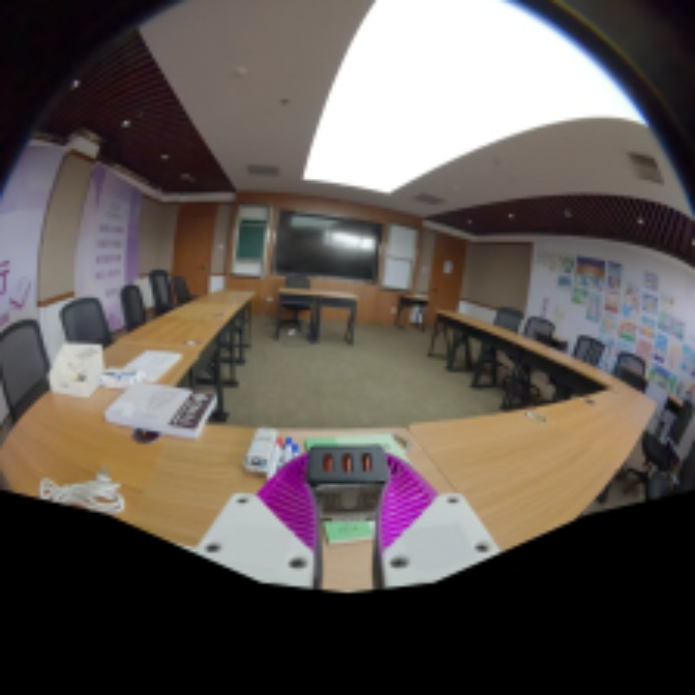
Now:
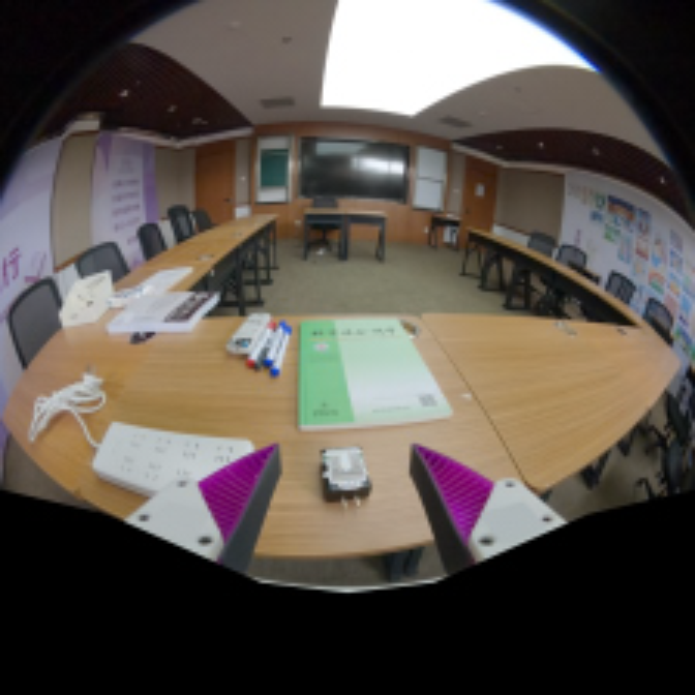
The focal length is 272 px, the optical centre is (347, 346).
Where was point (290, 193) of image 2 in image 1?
[264, 268]
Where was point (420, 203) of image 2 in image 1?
[389, 283]
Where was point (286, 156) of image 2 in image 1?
[264, 228]
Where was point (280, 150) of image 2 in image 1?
[259, 221]
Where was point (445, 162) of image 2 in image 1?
[415, 240]
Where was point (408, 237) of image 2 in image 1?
[375, 318]
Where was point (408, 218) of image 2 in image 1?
[376, 299]
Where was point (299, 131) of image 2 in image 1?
[278, 203]
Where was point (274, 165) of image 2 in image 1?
[252, 237]
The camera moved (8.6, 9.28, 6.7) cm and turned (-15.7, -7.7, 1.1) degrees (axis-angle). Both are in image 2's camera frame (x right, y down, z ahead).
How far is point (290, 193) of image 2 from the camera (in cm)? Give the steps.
Match in image 1: (264, 268)
Lens distortion: too large to triangulate
Depth: about 470.8 cm
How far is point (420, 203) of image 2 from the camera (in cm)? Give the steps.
Match in image 1: (389, 283)
Lens distortion: too large to triangulate
Depth: about 512.5 cm
